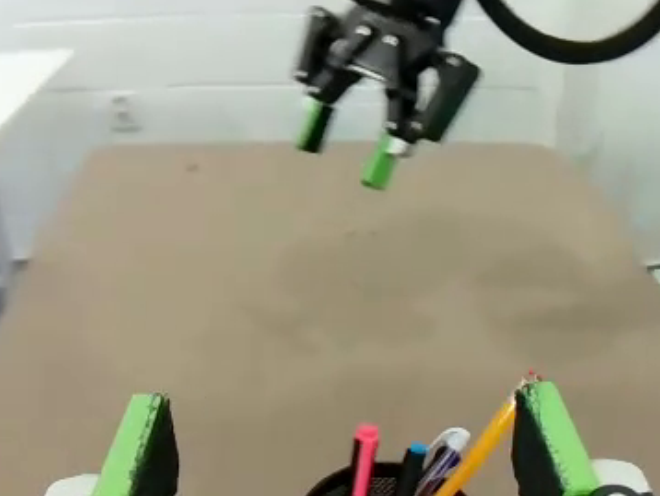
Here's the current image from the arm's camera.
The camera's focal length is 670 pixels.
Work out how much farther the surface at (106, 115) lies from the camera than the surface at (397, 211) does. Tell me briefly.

0.968 m more distance.

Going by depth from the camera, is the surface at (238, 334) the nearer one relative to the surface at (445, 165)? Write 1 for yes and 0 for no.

1

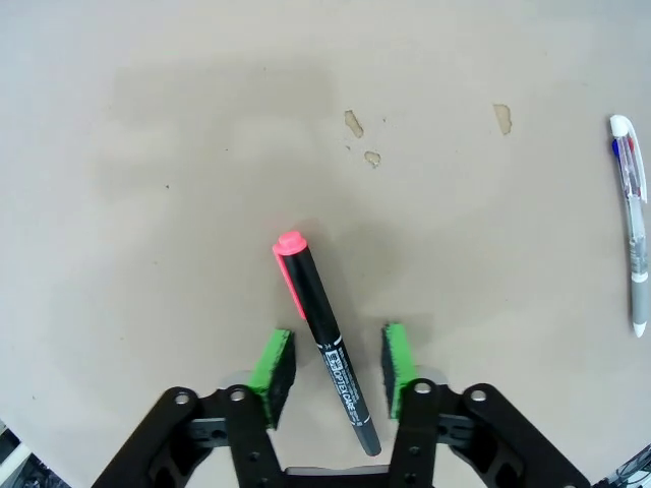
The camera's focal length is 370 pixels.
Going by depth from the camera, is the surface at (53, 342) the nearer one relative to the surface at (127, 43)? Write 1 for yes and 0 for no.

0

